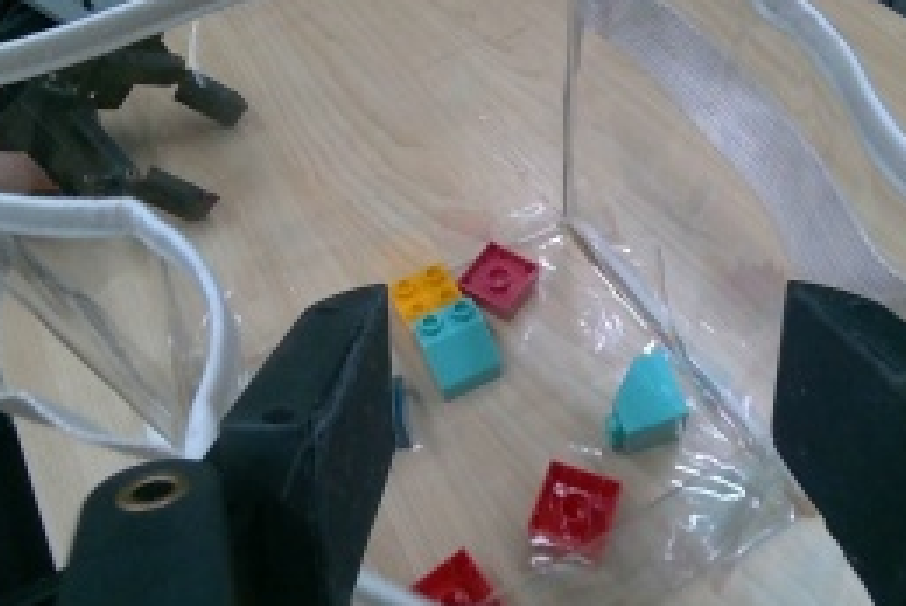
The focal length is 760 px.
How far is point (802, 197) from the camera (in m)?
0.233
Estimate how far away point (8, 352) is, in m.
0.394
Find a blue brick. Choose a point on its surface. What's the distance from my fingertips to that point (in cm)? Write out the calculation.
Where the fingertips would meet: pixel (580, 342), depth: about 11.2 cm
Blue brick: pixel (453, 331), depth: about 35.5 cm
Forward = object depth - fingertip depth = 35.5 - 11.2 = 24.3 cm
Right of the fingertips: about -4.0 cm
Down from the fingertips: about 1.2 cm
Total distance = sqrt(forward^2 + right^2 + down^2) = sqrt(24.3^2 + (-4.0)^2 + 1.2^2) = 24.7 cm
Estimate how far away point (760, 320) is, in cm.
38.4
